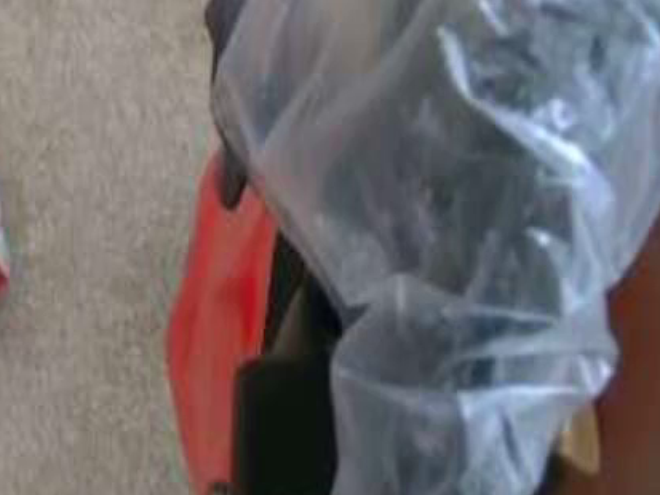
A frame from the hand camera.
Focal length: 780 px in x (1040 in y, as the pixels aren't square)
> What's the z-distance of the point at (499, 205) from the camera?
Approximately 0.081 m.
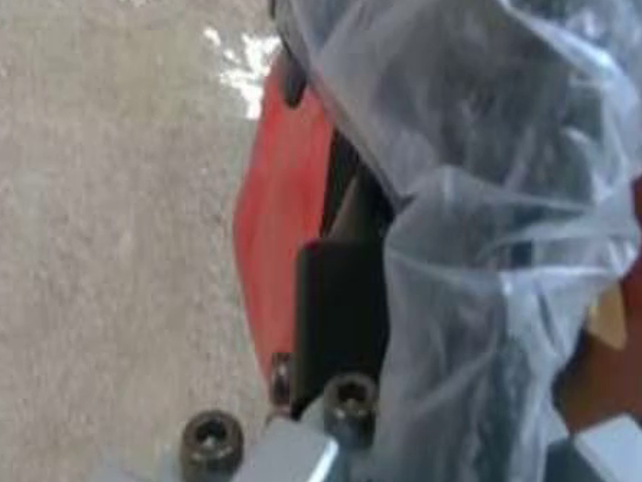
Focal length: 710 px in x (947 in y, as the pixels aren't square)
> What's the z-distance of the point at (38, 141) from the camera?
Approximately 0.400 m.
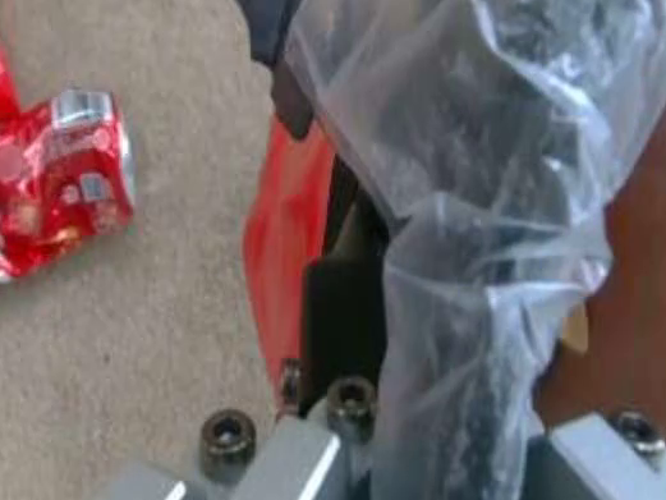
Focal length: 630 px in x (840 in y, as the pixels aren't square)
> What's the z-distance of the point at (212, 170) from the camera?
Approximately 0.428 m.
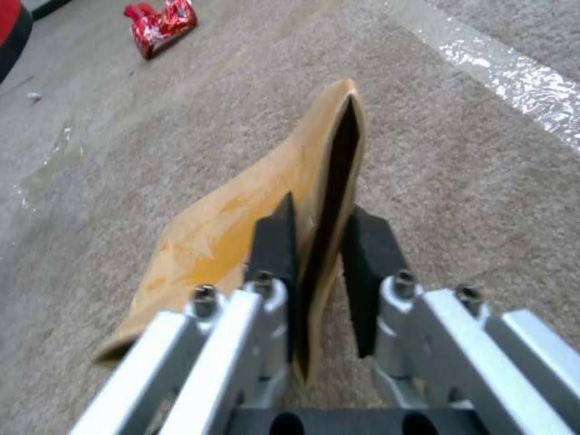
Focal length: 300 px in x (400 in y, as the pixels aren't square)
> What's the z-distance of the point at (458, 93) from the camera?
Approximately 0.229 m.
